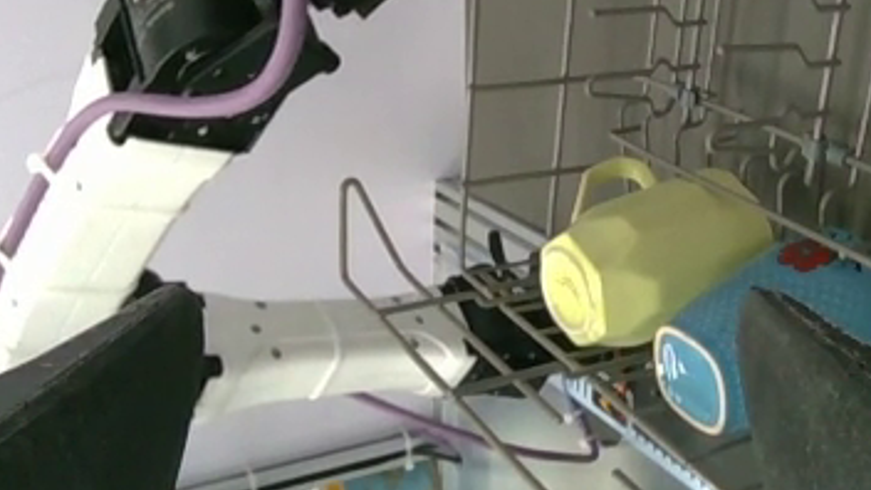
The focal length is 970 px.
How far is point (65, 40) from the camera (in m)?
0.850
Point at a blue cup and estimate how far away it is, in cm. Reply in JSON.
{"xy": [847, 293], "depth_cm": 45.8}
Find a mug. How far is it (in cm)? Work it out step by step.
Position in the image: (644, 251)
Edge pixels: (549, 311), (722, 171)
Span in pixels = sqrt((722 - 549)^2 + (311 - 171)^2) = 223 px
True span ≈ 12.7 cm
Distance = focal length * true span / span in pixels = 970 * 12.7 / 223 = 55.2 cm
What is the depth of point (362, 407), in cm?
113.2
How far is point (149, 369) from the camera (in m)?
0.123
